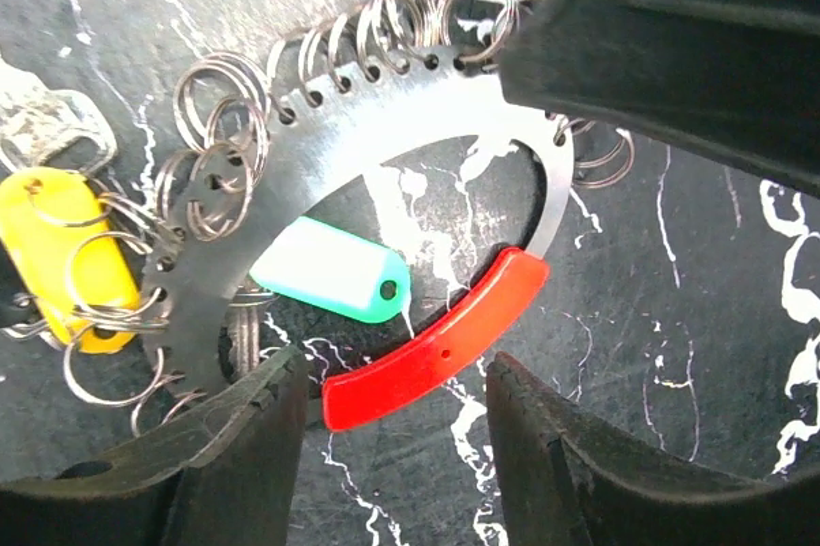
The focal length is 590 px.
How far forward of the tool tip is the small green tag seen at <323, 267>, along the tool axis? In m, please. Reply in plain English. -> Along the tool axis, the small green tag seen at <323, 267> sits beyond the tool tip by 0.027 meters.
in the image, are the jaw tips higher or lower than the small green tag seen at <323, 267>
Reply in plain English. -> The jaw tips are lower in the image.
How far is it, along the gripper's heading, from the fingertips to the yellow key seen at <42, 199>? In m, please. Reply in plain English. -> Along where the gripper points, the separation between its tips and the yellow key seen at <42, 199> is 0.023 meters.
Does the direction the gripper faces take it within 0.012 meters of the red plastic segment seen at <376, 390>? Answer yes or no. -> no
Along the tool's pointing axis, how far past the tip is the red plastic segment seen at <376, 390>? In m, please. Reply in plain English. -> Measured along the approach axis, the fingertips are short of the red plastic segment seen at <376, 390> by 0.008 meters.
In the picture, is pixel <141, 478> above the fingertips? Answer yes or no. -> No.
